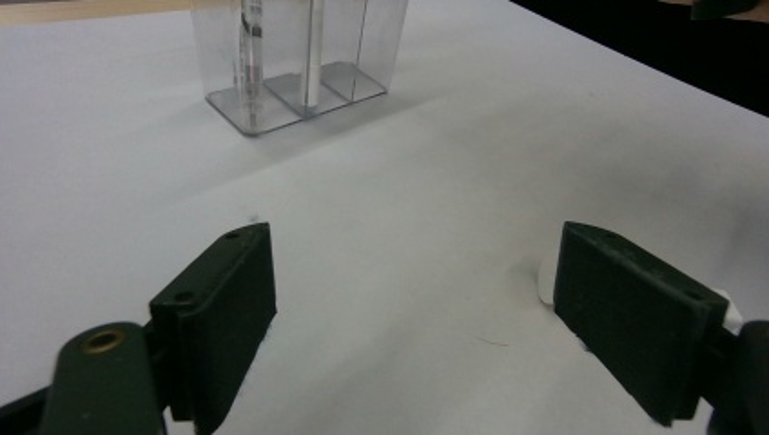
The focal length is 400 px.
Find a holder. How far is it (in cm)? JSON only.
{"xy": [300, 55], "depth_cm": 22.8}
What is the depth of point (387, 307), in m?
0.177
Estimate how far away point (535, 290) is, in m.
0.199
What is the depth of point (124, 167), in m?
0.208
